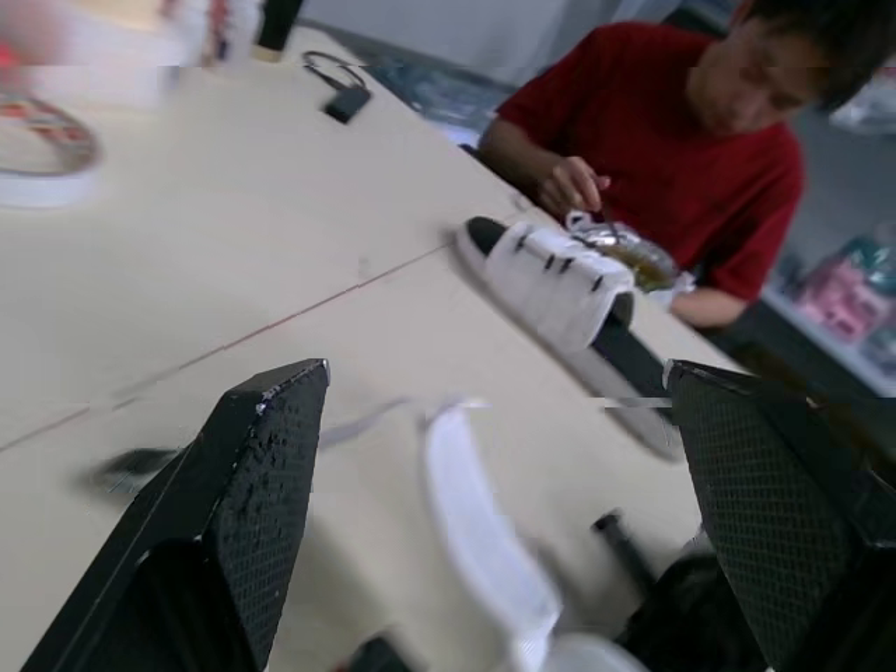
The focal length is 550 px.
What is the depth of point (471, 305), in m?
0.426
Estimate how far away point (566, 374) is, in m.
0.424
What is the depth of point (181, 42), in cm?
39.3
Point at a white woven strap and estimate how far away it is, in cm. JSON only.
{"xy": [562, 287], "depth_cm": 42.5}
